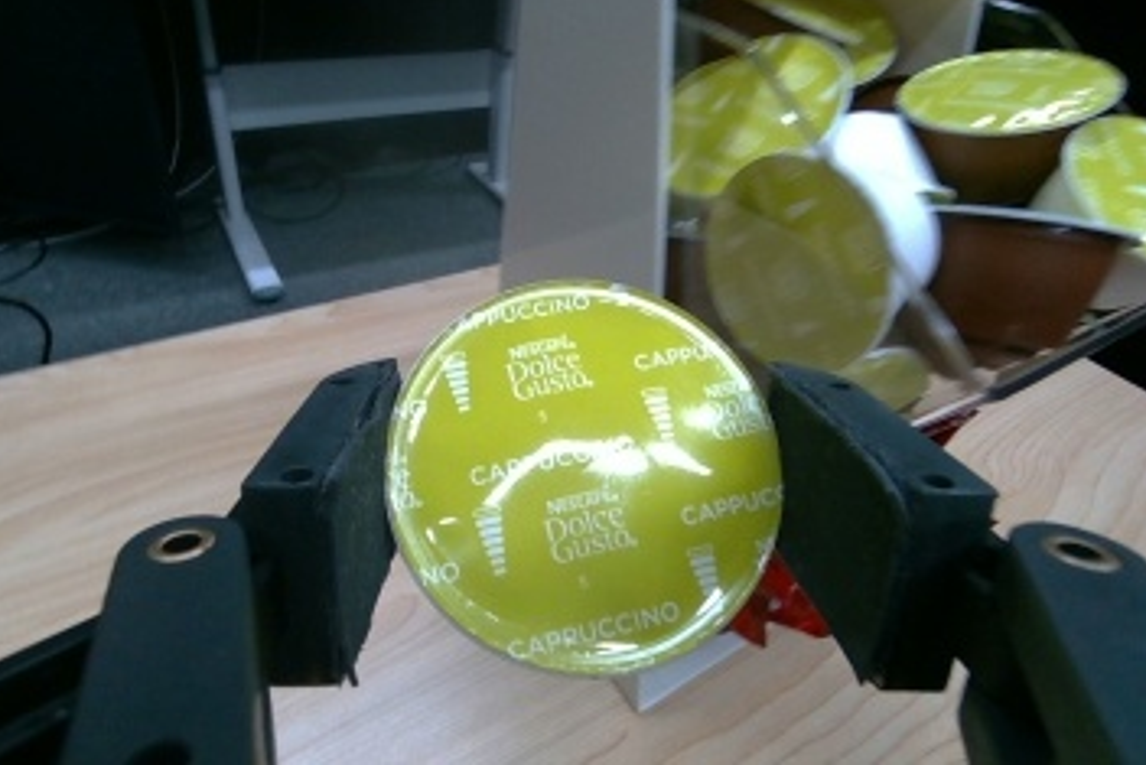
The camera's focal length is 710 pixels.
Input: Hey, how wide's the yellow coffee pod located at (584, 447) (centimeters)? Round it. Digits only.
Output: 4
Input: Estimate the camera's range to the yellow coffee pod located at (584, 447). (Unit: centimeters) Round it. Digits only.
Output: 8
Input: What's the as-the-crow-flies distance from the yellow coffee pod located at (584, 447) to the white rack located at (265, 96) (centimeters)? Round it. Digits only.
Output: 182
